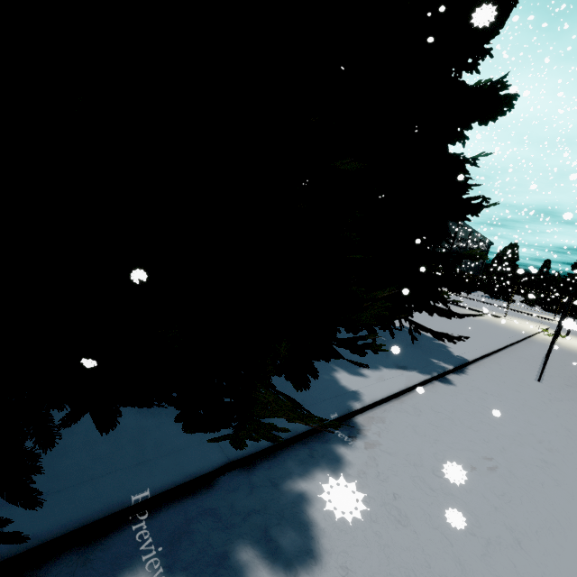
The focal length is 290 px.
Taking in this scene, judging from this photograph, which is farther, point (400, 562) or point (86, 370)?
point (400, 562)

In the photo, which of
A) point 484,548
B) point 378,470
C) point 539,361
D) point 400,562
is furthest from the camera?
point 539,361

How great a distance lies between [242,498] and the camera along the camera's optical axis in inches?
107

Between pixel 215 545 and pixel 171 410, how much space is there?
157 centimetres

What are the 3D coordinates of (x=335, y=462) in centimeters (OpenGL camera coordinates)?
(57, -208, -345)

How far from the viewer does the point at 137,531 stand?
2230 millimetres

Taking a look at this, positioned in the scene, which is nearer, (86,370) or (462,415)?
(86,370)

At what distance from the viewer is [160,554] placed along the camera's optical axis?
6.92ft

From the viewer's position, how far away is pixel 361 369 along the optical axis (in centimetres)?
613

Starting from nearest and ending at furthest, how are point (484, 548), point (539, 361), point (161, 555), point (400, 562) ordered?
point (161, 555) < point (400, 562) < point (484, 548) < point (539, 361)

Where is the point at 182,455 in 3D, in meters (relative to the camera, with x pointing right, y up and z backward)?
(-1.03, -1.63, -2.82)

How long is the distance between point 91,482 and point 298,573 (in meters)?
1.79

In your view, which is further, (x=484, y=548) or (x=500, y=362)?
(x=500, y=362)

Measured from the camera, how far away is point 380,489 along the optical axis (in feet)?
10.4

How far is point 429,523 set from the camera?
2.91 m

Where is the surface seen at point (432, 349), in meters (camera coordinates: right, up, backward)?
(4.55, -1.92, -9.12)

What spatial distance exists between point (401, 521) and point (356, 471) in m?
0.63

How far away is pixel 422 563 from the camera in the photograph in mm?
2494

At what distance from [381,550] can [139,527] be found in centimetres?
204

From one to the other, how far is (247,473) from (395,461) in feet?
6.41

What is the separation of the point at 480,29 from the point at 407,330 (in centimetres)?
914

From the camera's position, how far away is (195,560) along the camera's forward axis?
212 cm

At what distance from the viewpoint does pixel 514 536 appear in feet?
9.84
